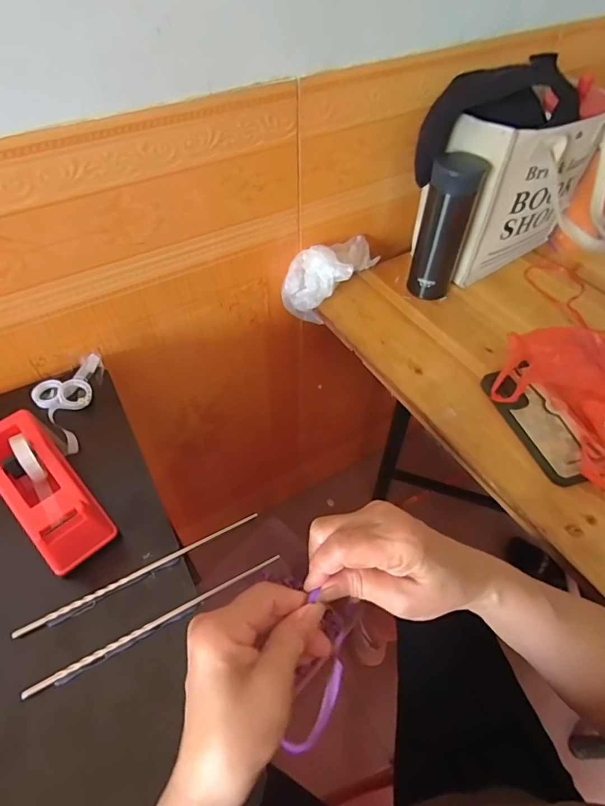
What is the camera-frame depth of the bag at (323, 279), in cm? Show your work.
Opposite edges: (361, 235), (289, 313)
Actual size across the view ≈ 16.7 cm
Size in the image = √((361 − 289)² + (313 − 235)²) = 106 px
Focal length ≈ 450 px
Distance from the camera = focal length × actual size ÷ size in the image = 450 × 16.7 ÷ 106 = 70.9 cm
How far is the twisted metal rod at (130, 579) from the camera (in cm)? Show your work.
Opposite edges: (12, 638), (257, 517)
Actual size across the view ≈ 25.2 cm
Size in the image = √((257 − 12)² + (638 − 517)²) = 273 px
Distance from the camera = focal length × actual size ÷ size in the image = 450 × 25.2 ÷ 273 = 41.5 cm
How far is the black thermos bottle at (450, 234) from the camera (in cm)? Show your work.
Opposite edges: (466, 153), (415, 297)
Actual size across the view ≈ 21.8 cm
Size in the image = √((466 − 415)² + (297 − 153)²) = 153 px
Distance from the camera = focal length × actual size ÷ size in the image = 450 × 21.8 ÷ 153 = 64.1 cm
